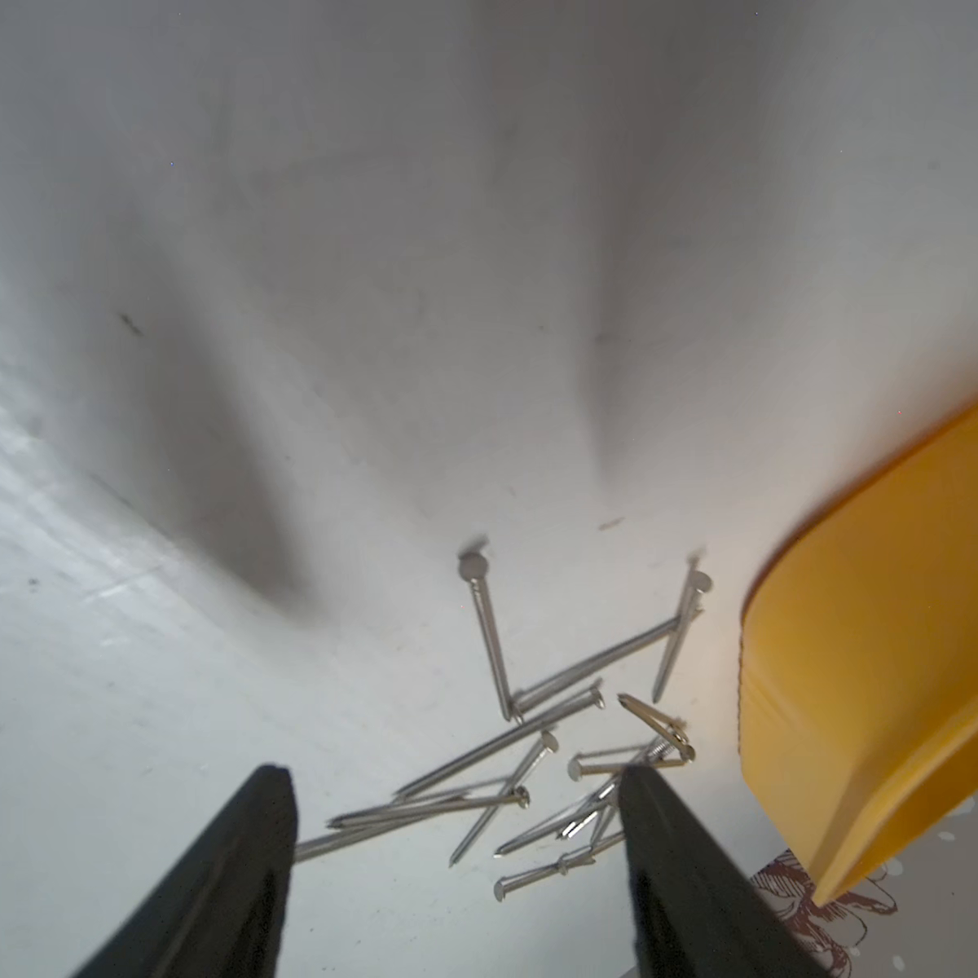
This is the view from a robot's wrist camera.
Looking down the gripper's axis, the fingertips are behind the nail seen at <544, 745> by 6.7 cm.
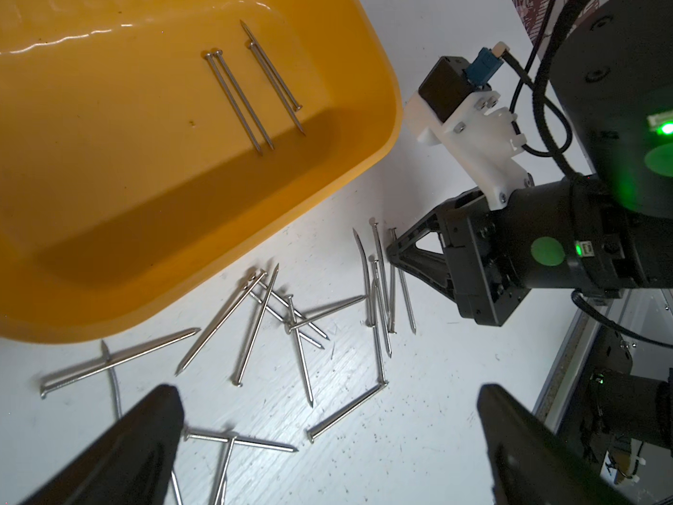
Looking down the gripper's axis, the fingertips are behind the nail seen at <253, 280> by 10.9 cm.
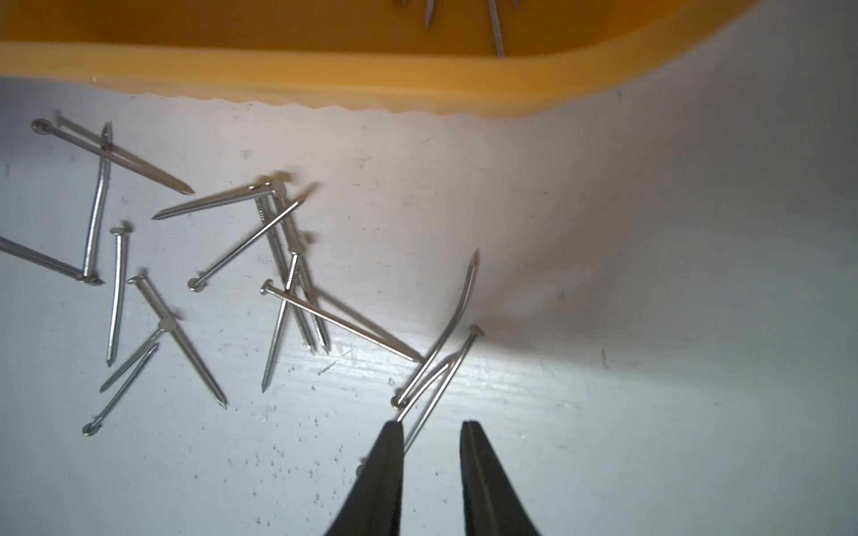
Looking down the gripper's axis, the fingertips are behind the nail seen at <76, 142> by 7.9 cm.
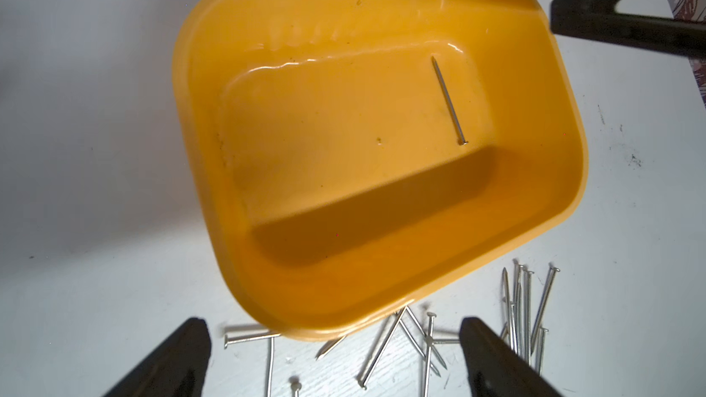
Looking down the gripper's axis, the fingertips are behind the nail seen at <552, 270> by 13.1 cm.
